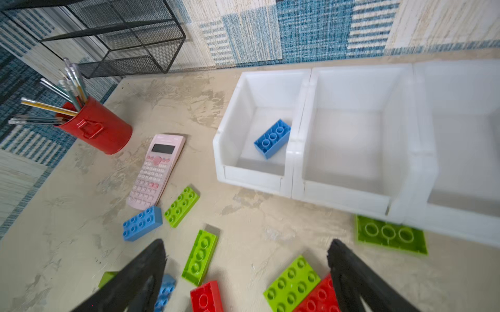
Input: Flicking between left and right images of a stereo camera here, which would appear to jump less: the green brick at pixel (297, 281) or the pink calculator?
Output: the pink calculator
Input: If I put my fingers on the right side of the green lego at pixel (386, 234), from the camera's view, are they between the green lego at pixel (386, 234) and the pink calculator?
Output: no
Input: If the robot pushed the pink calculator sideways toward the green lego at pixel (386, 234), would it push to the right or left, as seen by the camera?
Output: right
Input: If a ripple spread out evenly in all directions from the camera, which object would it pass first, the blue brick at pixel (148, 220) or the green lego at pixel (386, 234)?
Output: the green lego
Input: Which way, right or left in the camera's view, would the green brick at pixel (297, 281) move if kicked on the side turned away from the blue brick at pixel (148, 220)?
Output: left
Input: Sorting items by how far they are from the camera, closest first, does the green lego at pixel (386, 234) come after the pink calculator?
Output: no
